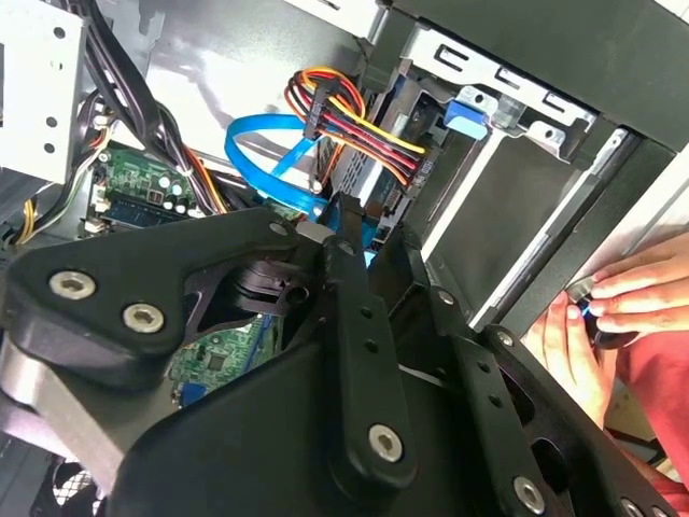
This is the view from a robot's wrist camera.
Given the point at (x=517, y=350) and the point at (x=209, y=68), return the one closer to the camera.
The point at (x=517, y=350)
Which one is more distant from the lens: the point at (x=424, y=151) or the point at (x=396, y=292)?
The point at (x=424, y=151)
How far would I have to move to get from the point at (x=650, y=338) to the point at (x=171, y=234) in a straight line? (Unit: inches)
Approximately 30.1 inches
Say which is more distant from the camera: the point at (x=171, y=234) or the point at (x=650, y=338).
The point at (x=650, y=338)
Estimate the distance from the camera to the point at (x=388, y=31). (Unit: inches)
Approximately 5.5 inches
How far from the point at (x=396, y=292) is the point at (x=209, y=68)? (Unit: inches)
Approximately 9.5 inches
